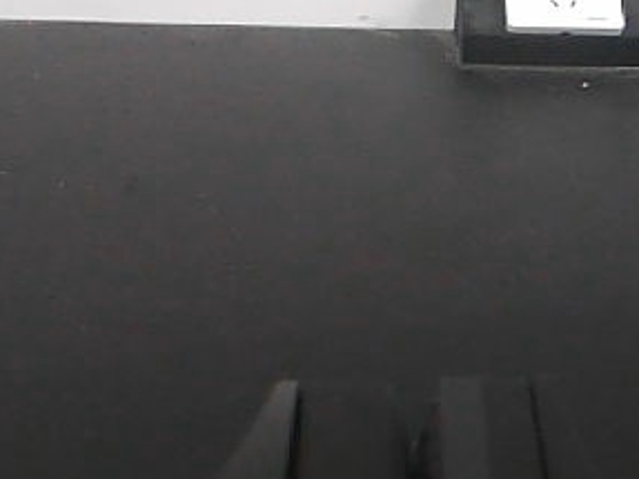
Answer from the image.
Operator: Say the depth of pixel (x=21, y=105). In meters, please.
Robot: 0.704 meters
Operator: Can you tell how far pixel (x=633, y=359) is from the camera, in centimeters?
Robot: 44.6 centimeters
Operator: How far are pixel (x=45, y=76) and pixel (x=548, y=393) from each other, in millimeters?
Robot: 455 millimeters
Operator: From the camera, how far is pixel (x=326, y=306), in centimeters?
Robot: 48.9 centimeters
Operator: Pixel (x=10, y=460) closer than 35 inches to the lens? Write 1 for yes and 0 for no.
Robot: 1
